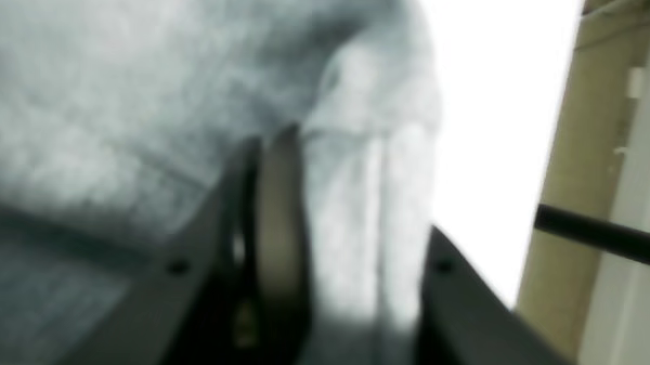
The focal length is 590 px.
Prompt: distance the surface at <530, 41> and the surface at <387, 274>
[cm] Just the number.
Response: 21.1

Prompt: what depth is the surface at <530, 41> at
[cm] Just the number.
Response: 26.4

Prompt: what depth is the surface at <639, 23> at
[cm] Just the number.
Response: 165.7

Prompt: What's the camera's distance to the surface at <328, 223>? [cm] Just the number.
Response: 8.7

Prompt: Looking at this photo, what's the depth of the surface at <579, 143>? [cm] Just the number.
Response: 161.5

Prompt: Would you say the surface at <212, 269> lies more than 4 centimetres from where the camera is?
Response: Yes.

